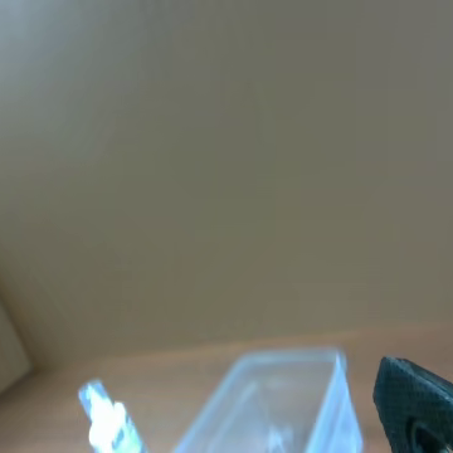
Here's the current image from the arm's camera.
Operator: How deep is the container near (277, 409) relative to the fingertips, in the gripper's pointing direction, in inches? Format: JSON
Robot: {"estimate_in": 10.9}
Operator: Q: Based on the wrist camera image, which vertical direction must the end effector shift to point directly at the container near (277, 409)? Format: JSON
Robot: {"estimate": "down"}
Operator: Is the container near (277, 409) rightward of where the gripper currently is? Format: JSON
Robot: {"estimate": true}
